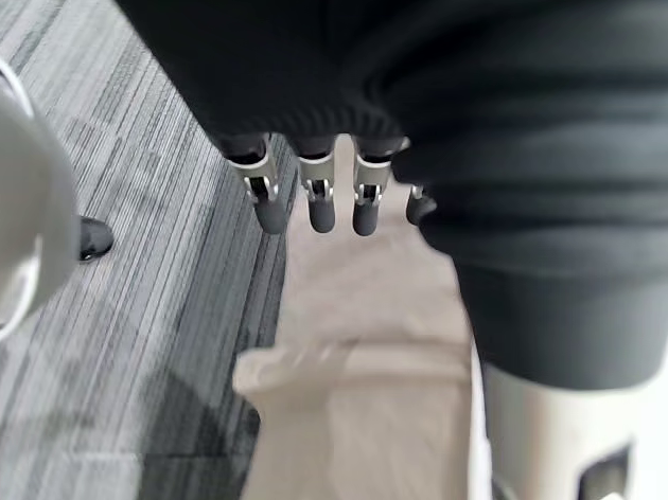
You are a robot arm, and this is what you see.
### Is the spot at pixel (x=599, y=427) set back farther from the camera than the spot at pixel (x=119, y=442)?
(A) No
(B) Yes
(A)

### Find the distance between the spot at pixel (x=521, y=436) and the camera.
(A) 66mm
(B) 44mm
(A)

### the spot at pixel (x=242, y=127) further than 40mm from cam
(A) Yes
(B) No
(A)

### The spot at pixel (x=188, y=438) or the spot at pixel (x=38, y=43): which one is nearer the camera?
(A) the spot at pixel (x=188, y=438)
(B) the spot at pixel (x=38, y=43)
(A)

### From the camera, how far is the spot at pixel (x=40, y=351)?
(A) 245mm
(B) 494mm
(B)

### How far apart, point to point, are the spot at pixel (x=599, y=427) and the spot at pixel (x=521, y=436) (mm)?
14mm.

